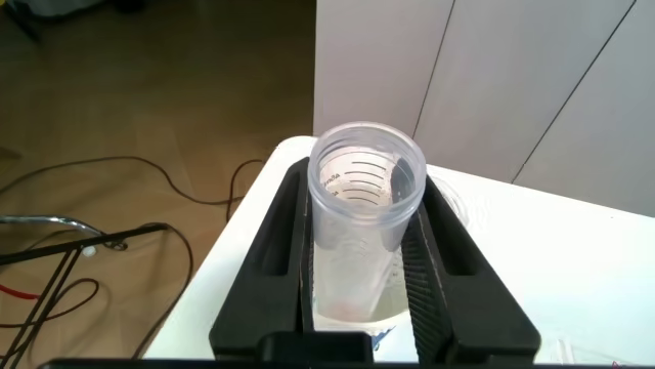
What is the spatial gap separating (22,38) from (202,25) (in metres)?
1.103

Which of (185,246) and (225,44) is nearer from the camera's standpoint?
(185,246)

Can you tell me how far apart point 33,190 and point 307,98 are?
125.1 centimetres

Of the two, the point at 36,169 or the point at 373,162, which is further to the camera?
the point at 36,169

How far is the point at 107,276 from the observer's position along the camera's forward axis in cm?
106.7

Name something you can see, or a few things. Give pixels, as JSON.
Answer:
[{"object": "clear tube", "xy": [362, 209]}]

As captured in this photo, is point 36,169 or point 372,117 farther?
point 36,169

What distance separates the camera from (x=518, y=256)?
25.2 cm

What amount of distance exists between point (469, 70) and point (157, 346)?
108.6 centimetres

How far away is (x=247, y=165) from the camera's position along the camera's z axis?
4.626ft

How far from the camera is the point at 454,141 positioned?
1.215m

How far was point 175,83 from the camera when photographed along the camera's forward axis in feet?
5.943

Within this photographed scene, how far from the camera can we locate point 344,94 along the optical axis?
1003 millimetres

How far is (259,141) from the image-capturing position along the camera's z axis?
59.59 inches

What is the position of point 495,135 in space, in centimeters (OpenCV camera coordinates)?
(60.0, -16.4, 113.5)

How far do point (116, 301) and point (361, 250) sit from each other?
1.171m

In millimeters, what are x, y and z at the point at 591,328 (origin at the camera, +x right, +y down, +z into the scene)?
(179, 96, 218)

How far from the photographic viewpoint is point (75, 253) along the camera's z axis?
3.175 ft
